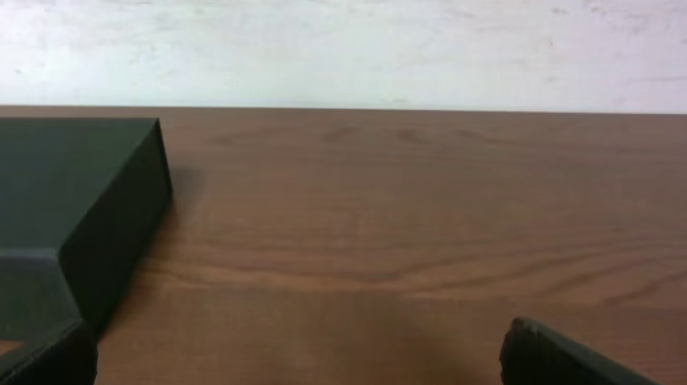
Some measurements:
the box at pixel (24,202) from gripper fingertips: 0.248m
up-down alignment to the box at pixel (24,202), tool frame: down 0.045m
